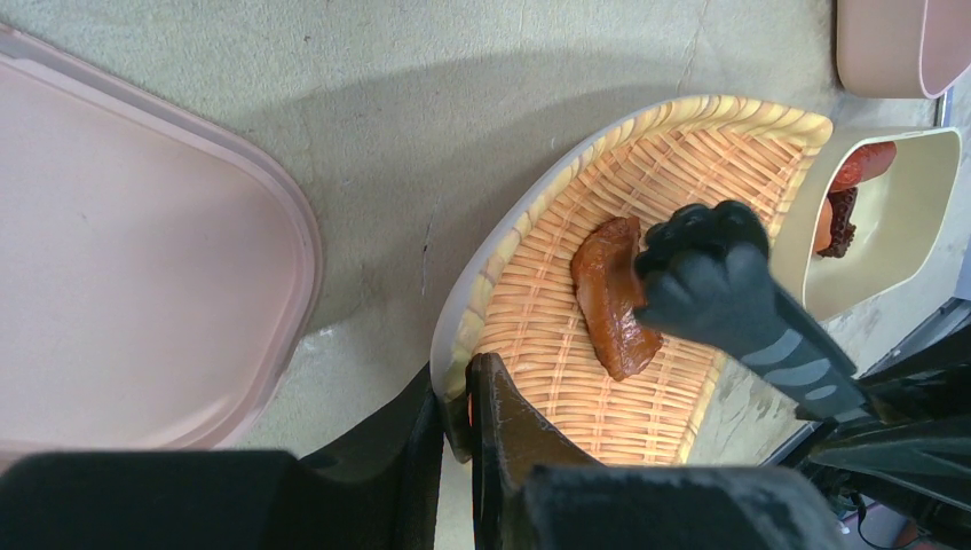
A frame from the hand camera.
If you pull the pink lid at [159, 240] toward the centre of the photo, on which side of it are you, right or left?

Right

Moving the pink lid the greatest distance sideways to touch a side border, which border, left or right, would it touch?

Right

